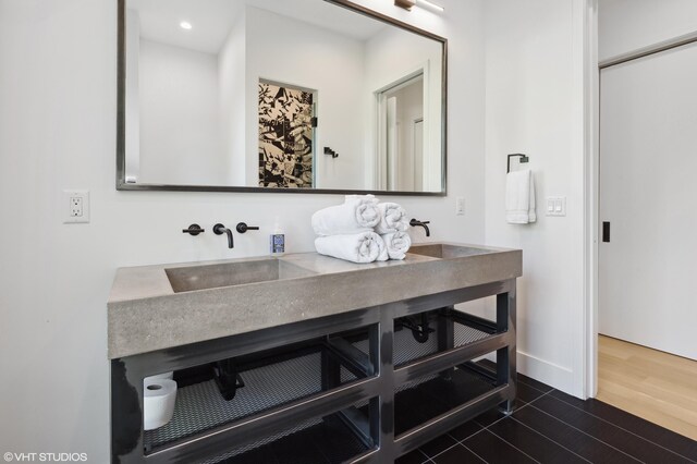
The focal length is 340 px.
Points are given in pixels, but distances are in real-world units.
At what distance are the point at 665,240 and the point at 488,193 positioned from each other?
1413 millimetres

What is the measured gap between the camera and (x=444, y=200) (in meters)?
2.30

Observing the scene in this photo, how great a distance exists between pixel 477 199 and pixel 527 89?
77cm

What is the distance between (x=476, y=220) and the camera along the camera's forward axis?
96.9 inches

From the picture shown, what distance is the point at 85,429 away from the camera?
1317 millimetres

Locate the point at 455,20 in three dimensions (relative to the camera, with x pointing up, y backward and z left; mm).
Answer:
(1443, -2322, -731)

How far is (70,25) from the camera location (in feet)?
4.14

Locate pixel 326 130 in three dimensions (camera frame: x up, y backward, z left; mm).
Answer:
(560, -1874, 123)

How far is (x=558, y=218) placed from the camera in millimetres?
2066

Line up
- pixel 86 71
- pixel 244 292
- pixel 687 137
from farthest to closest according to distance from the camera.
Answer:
pixel 687 137
pixel 86 71
pixel 244 292

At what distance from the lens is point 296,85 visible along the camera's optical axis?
1.76m

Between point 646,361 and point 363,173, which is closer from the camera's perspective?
point 363,173

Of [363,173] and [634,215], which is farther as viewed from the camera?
[634,215]

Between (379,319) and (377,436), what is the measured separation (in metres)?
0.46

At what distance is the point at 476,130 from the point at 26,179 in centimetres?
245

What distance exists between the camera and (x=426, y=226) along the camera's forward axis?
6.97 ft

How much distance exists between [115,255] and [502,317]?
1828mm

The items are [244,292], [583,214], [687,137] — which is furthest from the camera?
[687,137]

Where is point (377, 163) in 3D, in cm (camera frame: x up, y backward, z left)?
(41, -204, -17)

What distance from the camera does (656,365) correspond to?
240 centimetres

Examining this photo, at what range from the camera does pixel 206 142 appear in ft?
5.01

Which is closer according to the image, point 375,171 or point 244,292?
point 244,292

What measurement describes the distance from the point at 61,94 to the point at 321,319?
4.14 ft
